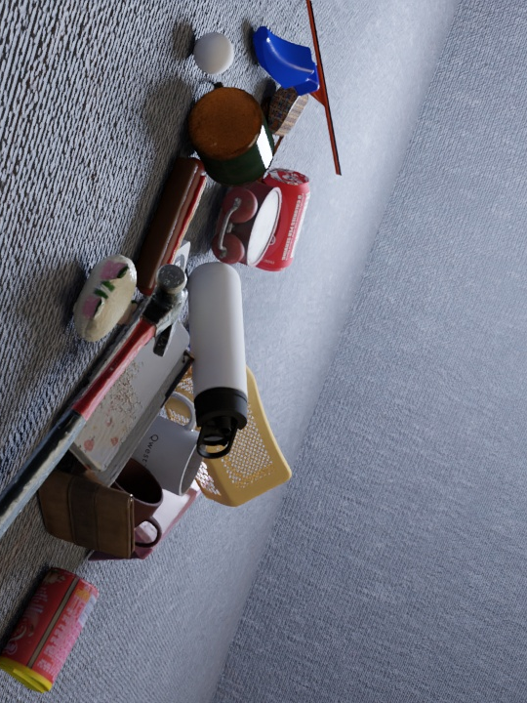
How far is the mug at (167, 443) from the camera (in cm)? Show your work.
Opposite edges: (194, 405), (152, 474)
True size ≈ 10.1 cm
Size in pixels = √((194 − 152)² + (474 − 405)²) = 81 px
Focal length ≈ 900 px
Distance from the camera = focal length × true size ÷ size in pixels = 900 × 10.1 ÷ 81 = 112.2 cm
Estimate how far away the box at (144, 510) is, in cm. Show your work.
Opposite edges: (135, 460), (94, 560)
True size ≈ 14.9 cm
Size in pixels = √((135 − 94)² + (560 − 460)²) = 108 px
Distance from the camera = focal length × true size ÷ size in pixels = 900 × 14.9 ÷ 108 = 124.2 cm
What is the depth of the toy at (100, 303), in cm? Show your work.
Opposite edges: (126, 257), (83, 339)
True size ≈ 8.8 cm
Size in pixels = √((126 − 83)² + (339 − 257)²) = 93 px
Distance from the camera = focal length × true size ÷ size in pixels = 900 × 8.8 ÷ 93 = 85.2 cm
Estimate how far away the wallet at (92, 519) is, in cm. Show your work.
Opposite edges: (37, 495), (134, 531)
True size ≈ 10.8 cm
Size in pixels = √((134 − 37)² + (531 − 495)²) = 103 px
Distance from the camera = focal length × true size ÷ size in pixels = 900 × 10.8 ÷ 103 = 94.4 cm
